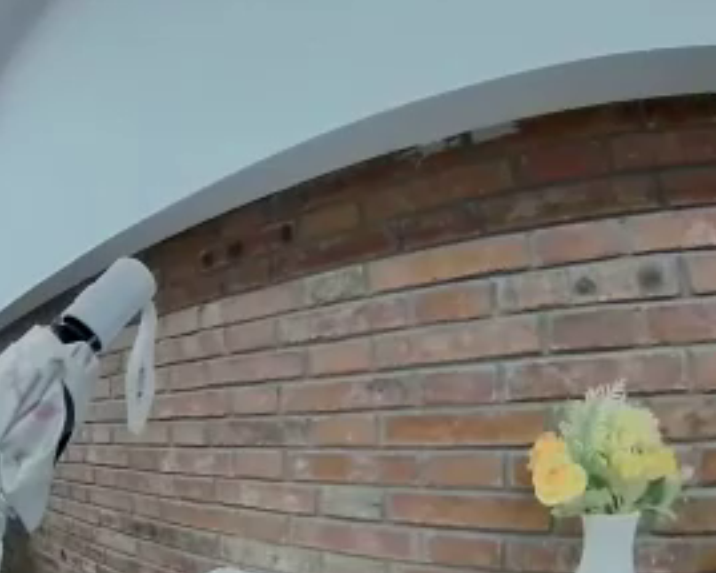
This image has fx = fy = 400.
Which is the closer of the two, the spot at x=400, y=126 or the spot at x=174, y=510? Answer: the spot at x=400, y=126
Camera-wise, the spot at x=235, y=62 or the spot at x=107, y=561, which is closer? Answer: the spot at x=235, y=62
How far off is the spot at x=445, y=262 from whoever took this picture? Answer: 60.0 centimeters
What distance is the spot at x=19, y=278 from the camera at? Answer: 96.9 centimeters
